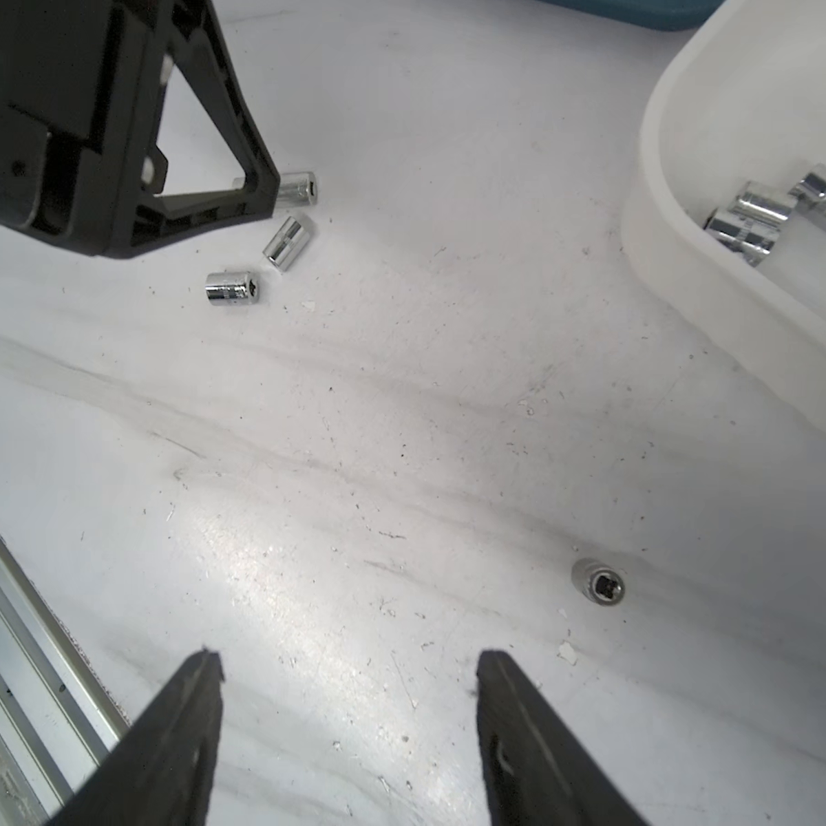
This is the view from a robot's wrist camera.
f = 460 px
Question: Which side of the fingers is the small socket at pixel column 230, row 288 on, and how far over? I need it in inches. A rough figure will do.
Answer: Best guess: 3 in left.

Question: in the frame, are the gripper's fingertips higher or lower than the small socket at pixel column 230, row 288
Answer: In the frame, the gripper's fingertips appear lower than the small socket at pixel column 230, row 288.

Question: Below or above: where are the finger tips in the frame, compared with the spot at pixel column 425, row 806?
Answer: In the frame, the finger tips are above the spot at pixel column 425, row 806.

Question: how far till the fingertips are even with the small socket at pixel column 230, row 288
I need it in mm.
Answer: The small socket at pixel column 230, row 288: 208 mm.

